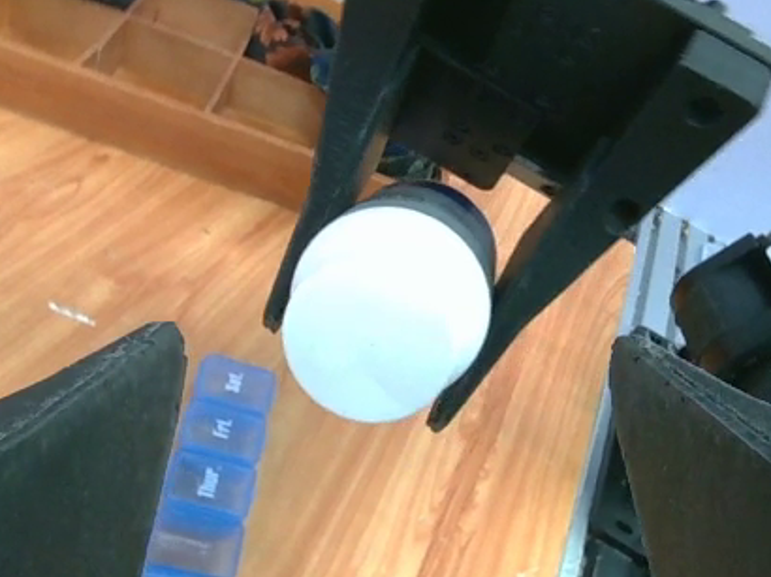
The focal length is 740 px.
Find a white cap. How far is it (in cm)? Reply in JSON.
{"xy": [388, 312], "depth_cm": 15.5}
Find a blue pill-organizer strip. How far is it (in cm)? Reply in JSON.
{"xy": [194, 547], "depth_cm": 31.0}
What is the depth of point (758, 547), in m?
0.09
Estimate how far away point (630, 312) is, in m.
0.59
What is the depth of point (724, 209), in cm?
72.3
